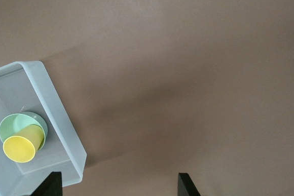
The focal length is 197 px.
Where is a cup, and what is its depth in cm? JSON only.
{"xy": [19, 149], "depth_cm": 47.4}
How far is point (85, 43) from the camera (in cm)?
48.2
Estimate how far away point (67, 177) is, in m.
0.53
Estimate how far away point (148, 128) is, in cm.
55.7
